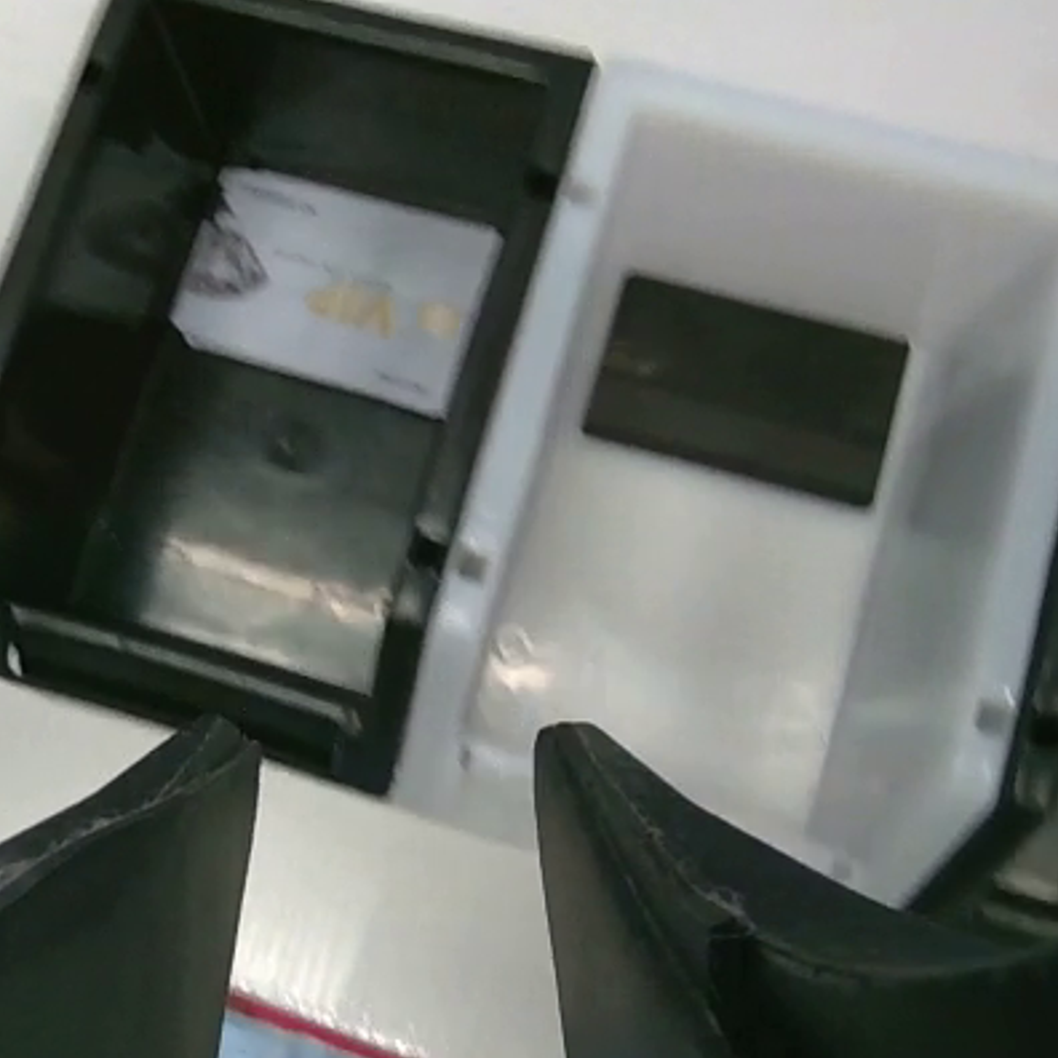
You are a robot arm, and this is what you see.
Prompt: If the robot turned its wrist camera as little as possible so that the grey-white card @ [337, 265] ended up dead centre, would it turn left or right?
Response: left

Prompt: Should the camera swing left or right to carry the grey-white card @ [337, 265] away from the centre of the view?
Response: right

